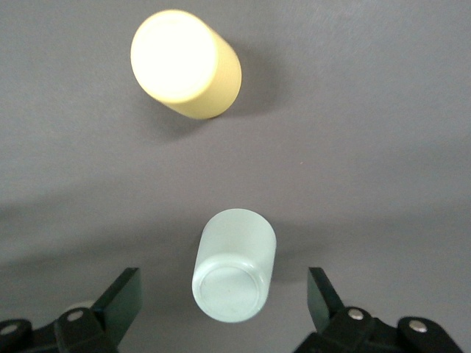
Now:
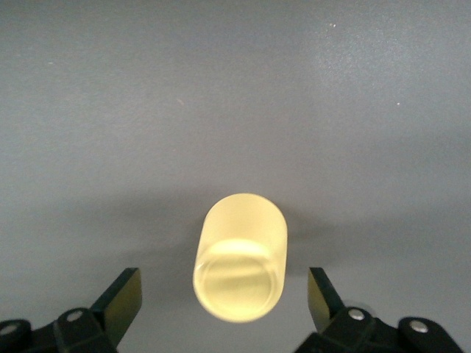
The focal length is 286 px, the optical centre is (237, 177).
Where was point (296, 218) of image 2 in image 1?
[247, 53]
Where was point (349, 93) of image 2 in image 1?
out of view
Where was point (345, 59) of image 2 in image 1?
out of view
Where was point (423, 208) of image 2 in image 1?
[375, 28]
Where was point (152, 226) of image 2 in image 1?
[108, 78]
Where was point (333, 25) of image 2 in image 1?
out of view
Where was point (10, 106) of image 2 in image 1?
out of view
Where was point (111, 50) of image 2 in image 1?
out of view
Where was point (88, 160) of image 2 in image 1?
[39, 13]
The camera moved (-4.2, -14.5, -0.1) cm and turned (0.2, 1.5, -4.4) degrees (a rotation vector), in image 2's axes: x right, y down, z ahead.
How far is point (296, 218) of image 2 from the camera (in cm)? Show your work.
Same point in image 1: (247, 53)
Lens distortion: small
With the camera's turn undone = (247, 53) rotated by (-0.2, -1.5, 4.4) degrees = (249, 55)
Shift in y = 55 − 218 = -163 px
Pixels from centre = 55 − 177 = -122 px
Depth = (focal length × move down − pixels from centre × move ahead) / shift = (286 × (-14.5) − (-122) × (-0.1)) / (-163) = (-4147 − 12.2) / (-163) = -4159.2 / (-163) = 25.5 cm
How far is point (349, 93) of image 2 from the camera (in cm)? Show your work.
Same point in image 1: out of view, so can't triangulate
Depth ≈ 23.2 cm
